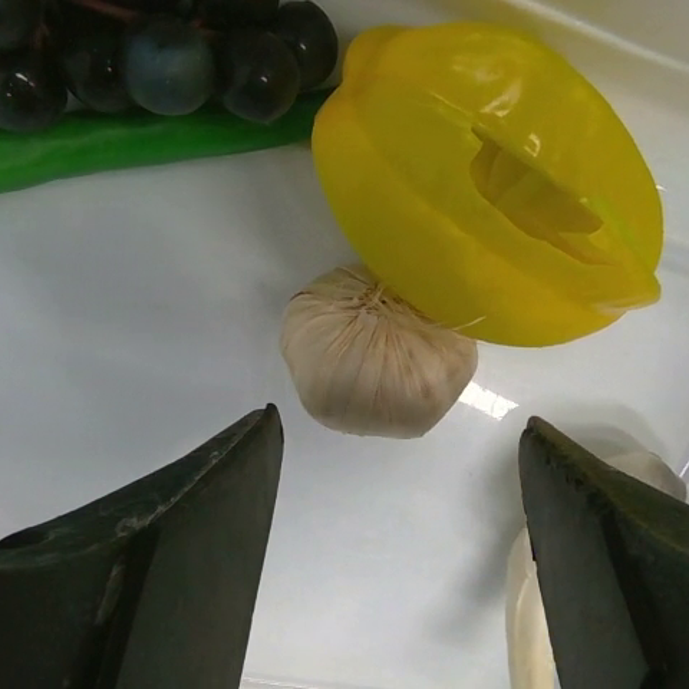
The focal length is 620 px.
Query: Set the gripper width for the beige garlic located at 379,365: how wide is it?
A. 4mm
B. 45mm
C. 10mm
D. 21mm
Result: B.
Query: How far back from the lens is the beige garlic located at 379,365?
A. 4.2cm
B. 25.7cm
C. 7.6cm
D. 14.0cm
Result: D.
